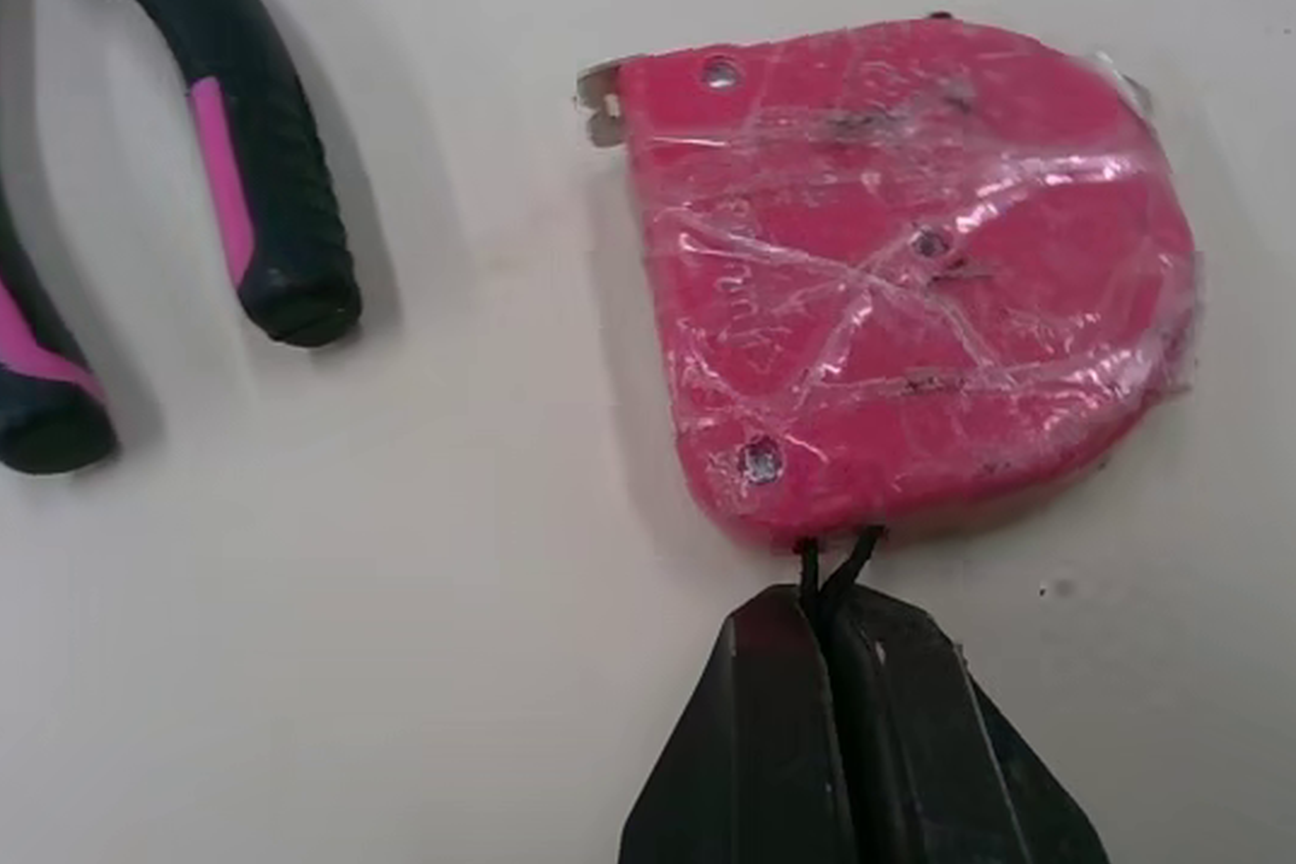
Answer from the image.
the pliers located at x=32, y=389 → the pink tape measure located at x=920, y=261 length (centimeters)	9.9
